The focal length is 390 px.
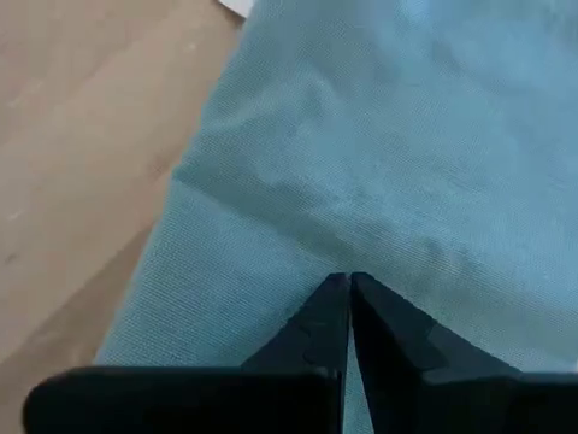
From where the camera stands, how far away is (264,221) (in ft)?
0.36

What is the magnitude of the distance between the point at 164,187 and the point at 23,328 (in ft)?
0.17

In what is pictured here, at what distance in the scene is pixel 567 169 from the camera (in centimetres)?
12.5

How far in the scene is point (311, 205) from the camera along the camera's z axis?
11.0cm

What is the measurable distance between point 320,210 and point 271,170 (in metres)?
0.02

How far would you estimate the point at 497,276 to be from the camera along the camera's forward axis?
11.1 cm

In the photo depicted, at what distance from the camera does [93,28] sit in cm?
12.2

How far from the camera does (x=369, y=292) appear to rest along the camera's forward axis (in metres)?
0.09

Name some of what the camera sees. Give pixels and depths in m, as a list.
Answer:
- napkin (418, 157): 0.119 m

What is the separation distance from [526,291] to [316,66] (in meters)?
0.09

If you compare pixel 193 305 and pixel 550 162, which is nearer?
pixel 193 305

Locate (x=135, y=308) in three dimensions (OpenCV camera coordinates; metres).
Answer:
(-0.040, 0.024, 0.103)

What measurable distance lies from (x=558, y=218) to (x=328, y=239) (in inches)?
2.99

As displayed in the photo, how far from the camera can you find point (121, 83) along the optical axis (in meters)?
0.12

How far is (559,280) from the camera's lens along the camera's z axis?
115 mm

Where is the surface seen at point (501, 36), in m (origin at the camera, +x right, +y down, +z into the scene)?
(0.072, -0.061, 0.129)
